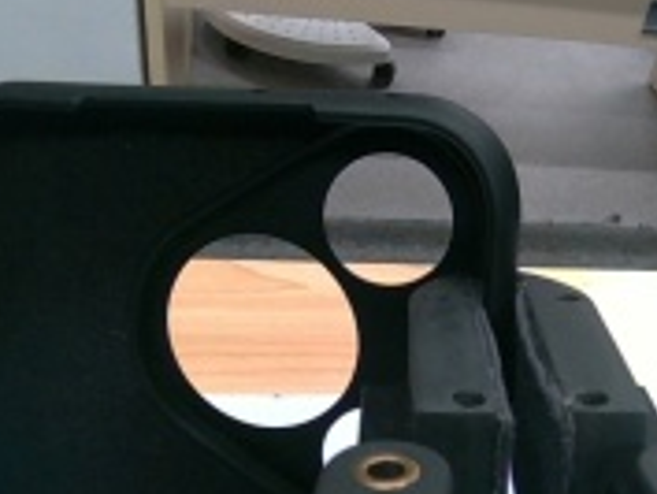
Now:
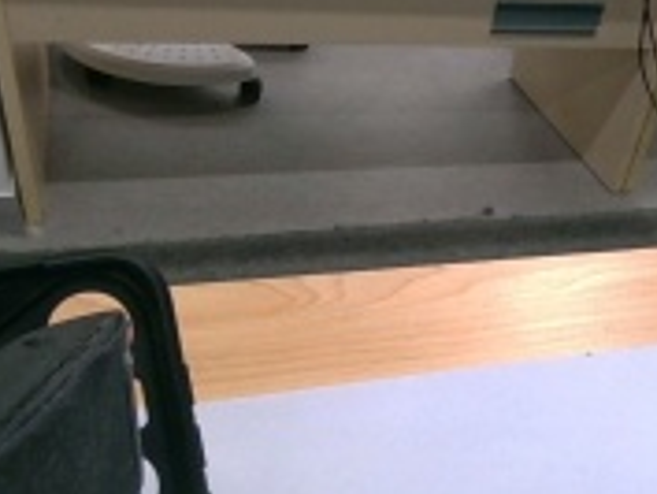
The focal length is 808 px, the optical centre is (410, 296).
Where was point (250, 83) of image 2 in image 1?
[384, 66]
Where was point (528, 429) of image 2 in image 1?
out of view
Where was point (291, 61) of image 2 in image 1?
[425, 47]
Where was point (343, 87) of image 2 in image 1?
[475, 78]
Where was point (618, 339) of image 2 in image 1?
out of view
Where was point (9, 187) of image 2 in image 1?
hidden
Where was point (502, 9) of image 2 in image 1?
out of view
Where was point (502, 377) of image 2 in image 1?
out of view
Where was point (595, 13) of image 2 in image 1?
out of view
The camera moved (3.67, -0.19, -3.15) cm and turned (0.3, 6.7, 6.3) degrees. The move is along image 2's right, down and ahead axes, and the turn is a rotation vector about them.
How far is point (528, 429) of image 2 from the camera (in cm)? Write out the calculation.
Same point in image 1: out of view, so can't triangulate
Depth: about 32.4 cm
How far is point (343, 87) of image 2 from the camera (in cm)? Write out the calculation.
Same point in image 1: (475, 78)
Lens distortion: small
Corrected for the turn = (475, 78) rotated by (-0.3, -6.7, -6.3) degrees = (357, 82)
Disparity in x = 357 - 343 = 14 px
Pixels from centre = 357 - 410 = -53 px
Depth = (focal length * move right - pixels from centre * move ahead) / disparity = (808 * 3.67 - (-53) * (-3.15)) / 14 = (2965.36 - 166.95) / 14 = 2798.41 / 14 = 199.9 cm
